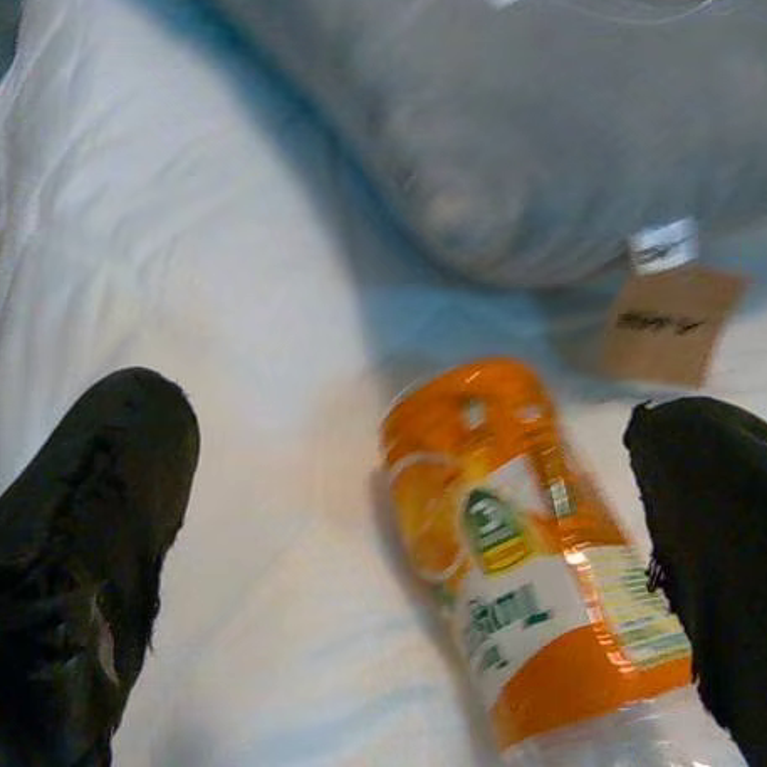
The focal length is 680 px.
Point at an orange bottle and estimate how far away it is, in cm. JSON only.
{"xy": [531, 549], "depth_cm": 17.3}
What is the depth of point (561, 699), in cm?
15.9
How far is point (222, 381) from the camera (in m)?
0.257
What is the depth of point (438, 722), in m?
0.188
